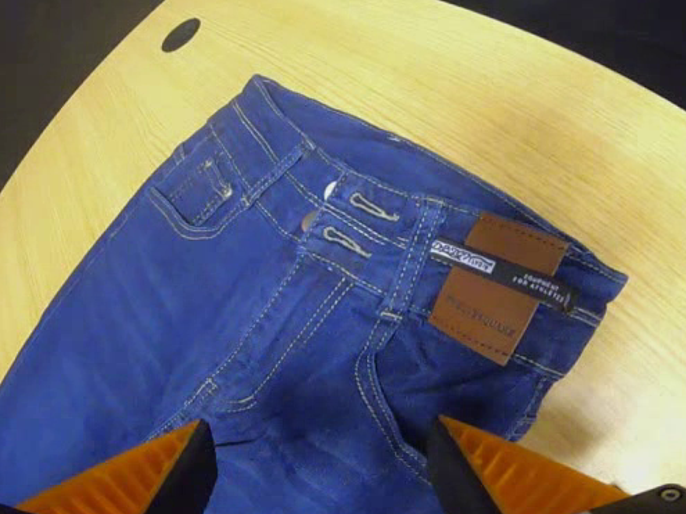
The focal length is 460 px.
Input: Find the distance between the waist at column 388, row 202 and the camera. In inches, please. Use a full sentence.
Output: From the lens, the waist at column 388, row 202 is about 7.5 inches away.
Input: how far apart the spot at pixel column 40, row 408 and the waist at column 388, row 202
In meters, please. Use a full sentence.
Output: The real-world distance between the spot at pixel column 40, row 408 and the waist at column 388, row 202 is approximately 0.316 meters.
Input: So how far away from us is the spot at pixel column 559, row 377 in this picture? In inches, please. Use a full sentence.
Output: From the viewpoint of this photo, the spot at pixel column 559, row 377 is 5.3 inches away.
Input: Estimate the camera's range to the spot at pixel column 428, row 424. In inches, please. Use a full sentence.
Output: The distance from the camera to the spot at pixel column 428, row 424 is 6.1 inches.
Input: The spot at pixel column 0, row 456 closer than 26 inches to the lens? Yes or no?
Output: Yes.
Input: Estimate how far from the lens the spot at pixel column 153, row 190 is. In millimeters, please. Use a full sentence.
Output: Relative to the camera, the spot at pixel column 153, row 190 sits at a depth of 277 millimeters.
